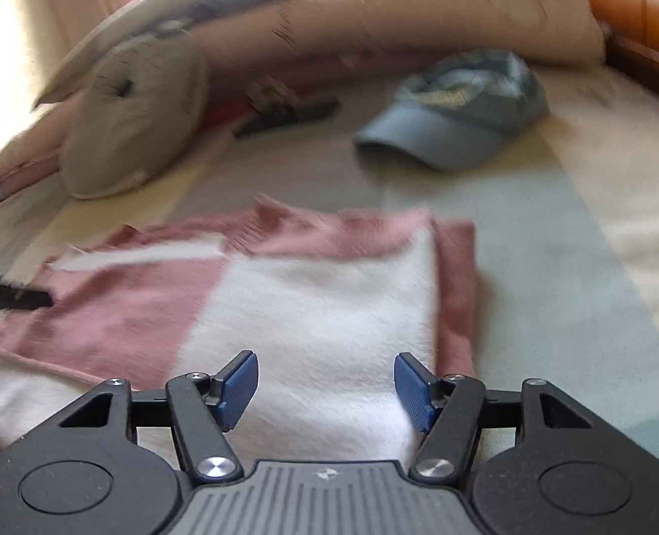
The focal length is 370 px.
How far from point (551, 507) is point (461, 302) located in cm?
15.5

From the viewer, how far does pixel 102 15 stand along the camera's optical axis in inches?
69.91

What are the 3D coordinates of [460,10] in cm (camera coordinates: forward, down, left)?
(47.3, -42.4, -21.5)

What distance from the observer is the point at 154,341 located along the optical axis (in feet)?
0.69

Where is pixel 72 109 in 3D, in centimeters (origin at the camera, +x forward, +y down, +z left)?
(70.3, -40.4, 64.5)

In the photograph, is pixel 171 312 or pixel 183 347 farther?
pixel 171 312

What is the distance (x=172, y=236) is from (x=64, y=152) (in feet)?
1.43

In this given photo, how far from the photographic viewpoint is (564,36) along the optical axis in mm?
438

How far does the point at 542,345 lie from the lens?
16.9 centimetres

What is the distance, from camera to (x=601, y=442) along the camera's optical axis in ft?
0.17

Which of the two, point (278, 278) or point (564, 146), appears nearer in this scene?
point (278, 278)

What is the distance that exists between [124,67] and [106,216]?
0.32m

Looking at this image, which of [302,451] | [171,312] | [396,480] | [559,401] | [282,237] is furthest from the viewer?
[282,237]

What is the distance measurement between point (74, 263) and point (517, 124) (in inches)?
19.90

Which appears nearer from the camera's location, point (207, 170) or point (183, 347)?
point (183, 347)

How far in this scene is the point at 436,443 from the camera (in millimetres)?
64

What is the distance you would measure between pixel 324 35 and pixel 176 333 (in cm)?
54.3

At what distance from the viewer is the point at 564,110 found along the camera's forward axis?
14.58 inches

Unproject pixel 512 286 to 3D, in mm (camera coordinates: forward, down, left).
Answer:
(204, 11, -111)

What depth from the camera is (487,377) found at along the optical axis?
16.7cm

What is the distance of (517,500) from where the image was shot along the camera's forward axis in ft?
0.14

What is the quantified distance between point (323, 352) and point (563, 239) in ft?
0.60

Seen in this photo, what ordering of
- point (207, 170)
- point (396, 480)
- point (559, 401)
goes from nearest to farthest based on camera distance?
point (396, 480) → point (559, 401) → point (207, 170)
